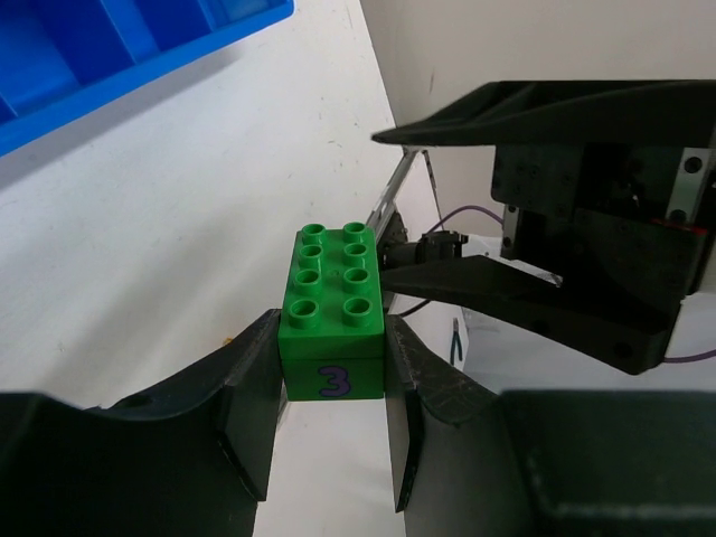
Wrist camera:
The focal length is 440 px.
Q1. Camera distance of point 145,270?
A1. Approximately 0.341 metres.

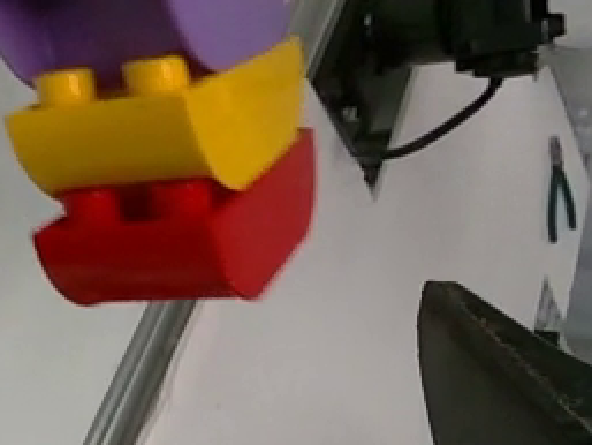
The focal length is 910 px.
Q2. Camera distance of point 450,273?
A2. Approximately 0.801 metres.

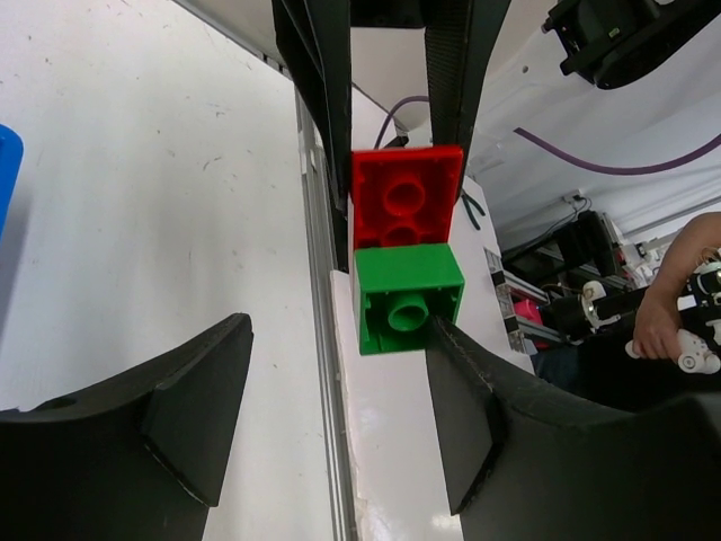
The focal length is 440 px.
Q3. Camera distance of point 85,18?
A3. Approximately 0.436 metres.

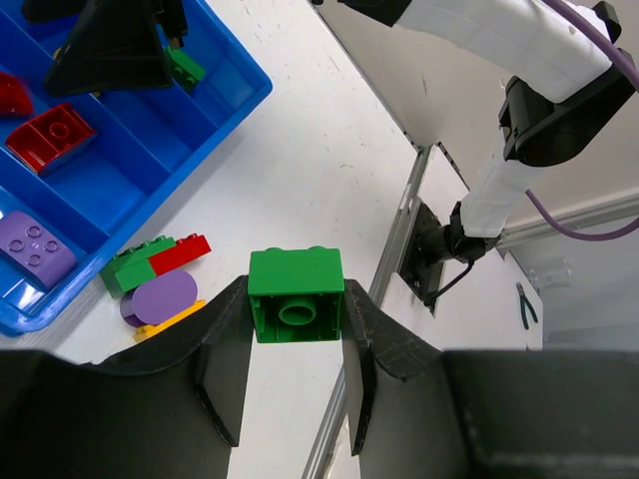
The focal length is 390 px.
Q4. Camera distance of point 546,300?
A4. Approximately 1.196 metres.

